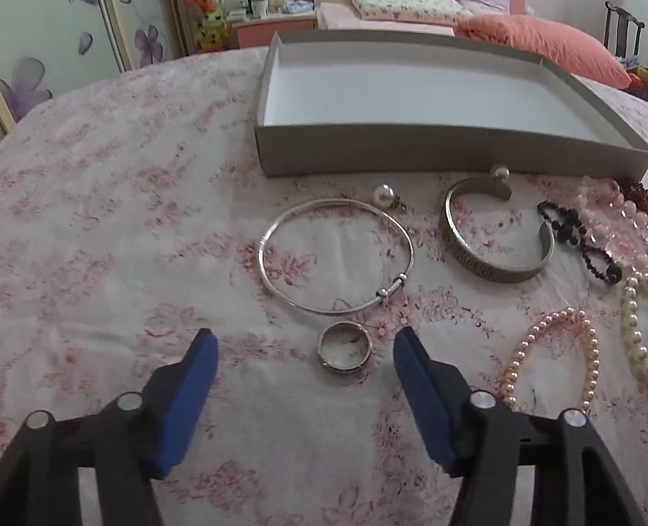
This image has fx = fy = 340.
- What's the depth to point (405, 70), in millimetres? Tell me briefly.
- The range from the camera to point (405, 70) is 294 mm.
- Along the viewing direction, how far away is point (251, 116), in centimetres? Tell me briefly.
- The z-distance from the camera to point (251, 116) is 24.1 cm.
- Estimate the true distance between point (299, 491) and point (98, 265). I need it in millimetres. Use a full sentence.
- Point (98, 265) lies at a distance from point (299, 491) of about 151 mm.
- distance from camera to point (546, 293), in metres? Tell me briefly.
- The distance from the camera to point (546, 293) is 0.143 m.
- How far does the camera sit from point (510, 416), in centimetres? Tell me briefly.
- Along the camera's viewing axis, point (510, 416) is 6.8 cm out.
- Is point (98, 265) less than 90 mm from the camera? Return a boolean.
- False
